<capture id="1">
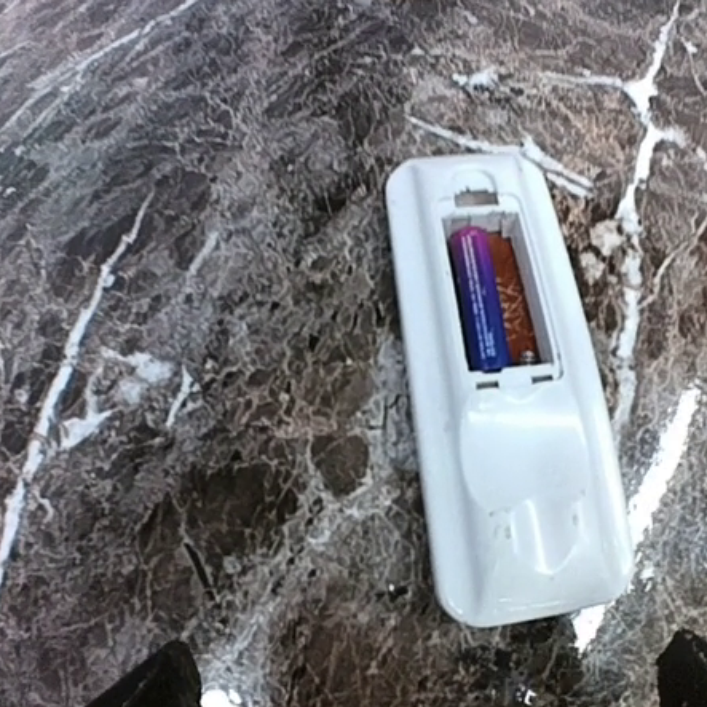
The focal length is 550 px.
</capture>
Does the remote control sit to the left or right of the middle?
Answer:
right
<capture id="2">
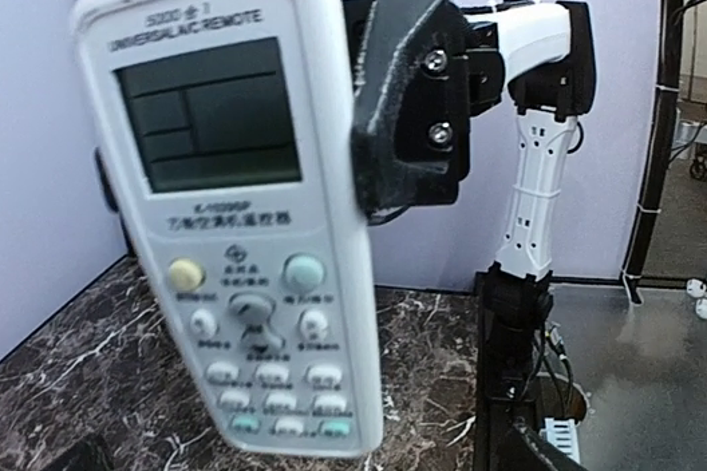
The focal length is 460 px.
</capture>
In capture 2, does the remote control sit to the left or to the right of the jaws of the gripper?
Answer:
left
